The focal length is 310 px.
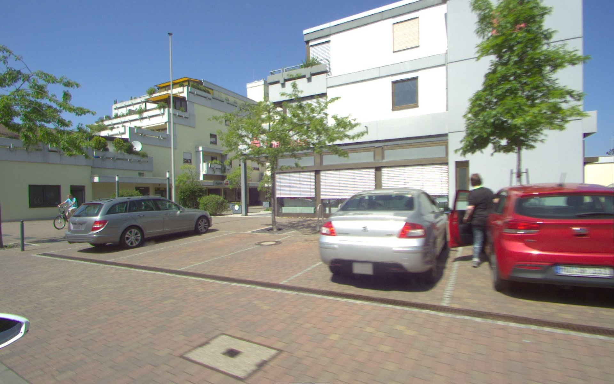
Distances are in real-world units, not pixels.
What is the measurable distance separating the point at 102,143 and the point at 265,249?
24921 mm

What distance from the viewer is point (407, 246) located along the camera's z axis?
4303mm

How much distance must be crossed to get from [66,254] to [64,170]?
1912 centimetres

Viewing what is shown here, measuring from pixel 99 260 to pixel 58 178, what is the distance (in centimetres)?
2068

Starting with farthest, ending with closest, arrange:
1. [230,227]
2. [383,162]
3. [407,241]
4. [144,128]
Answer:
[144,128], [383,162], [230,227], [407,241]

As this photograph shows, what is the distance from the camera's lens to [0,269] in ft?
22.5

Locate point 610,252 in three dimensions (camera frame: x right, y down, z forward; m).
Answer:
(3.46, 0.60, 3.59)

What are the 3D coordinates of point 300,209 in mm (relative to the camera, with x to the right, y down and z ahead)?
(-392, 588, 16768)

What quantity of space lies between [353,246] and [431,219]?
4.52 ft

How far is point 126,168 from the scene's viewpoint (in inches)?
1126

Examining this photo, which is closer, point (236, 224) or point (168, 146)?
point (236, 224)

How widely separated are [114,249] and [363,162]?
34.7 feet

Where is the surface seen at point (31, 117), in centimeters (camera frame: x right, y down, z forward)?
(-898, -250, 1023)

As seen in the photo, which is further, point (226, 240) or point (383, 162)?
point (383, 162)

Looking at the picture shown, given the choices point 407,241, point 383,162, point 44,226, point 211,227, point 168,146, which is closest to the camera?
point 407,241

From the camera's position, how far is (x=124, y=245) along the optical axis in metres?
8.94

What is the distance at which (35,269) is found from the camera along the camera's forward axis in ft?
22.5

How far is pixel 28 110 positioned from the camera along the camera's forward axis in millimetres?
9821

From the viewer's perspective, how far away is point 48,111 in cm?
1108

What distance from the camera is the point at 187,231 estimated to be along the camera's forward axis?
11.0 metres

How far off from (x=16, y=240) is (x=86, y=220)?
6.07 metres

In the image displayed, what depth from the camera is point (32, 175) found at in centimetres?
2183
